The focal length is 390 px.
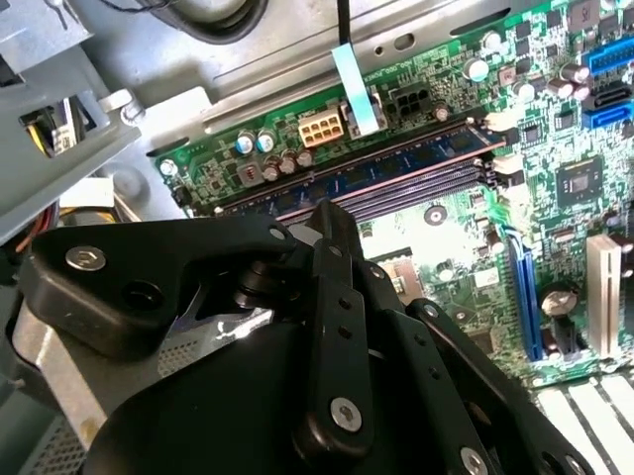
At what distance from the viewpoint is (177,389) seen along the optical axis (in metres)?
0.061

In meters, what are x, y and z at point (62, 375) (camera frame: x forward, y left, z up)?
(0.063, 0.041, -0.023)

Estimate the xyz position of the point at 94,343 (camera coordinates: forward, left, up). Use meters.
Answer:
(0.065, 0.037, -0.018)

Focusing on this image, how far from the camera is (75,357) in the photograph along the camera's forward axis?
63 millimetres

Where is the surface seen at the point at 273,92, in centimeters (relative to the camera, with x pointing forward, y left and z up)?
(18.6, 2.0, 6.9)

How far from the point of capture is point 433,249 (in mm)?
220

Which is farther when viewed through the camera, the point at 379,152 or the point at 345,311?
the point at 379,152

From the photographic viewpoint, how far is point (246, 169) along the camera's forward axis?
0.188 meters

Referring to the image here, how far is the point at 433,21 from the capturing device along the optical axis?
0.170m

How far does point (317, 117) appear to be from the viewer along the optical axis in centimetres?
17.5

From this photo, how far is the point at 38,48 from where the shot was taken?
0.130 metres

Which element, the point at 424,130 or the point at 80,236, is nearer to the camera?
the point at 80,236

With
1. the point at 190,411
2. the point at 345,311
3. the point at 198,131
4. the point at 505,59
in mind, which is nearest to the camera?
the point at 190,411

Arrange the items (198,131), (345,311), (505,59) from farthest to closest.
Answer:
(198,131)
(505,59)
(345,311)

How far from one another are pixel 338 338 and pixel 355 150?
12.7 cm

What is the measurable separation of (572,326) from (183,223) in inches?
9.56

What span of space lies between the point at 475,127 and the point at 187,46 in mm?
135

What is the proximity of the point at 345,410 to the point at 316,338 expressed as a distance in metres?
0.016

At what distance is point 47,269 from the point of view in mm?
63

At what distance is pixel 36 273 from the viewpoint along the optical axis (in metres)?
0.063

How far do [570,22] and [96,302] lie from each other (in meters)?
0.196

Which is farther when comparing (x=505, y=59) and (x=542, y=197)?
(x=542, y=197)

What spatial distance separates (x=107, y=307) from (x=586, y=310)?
270mm
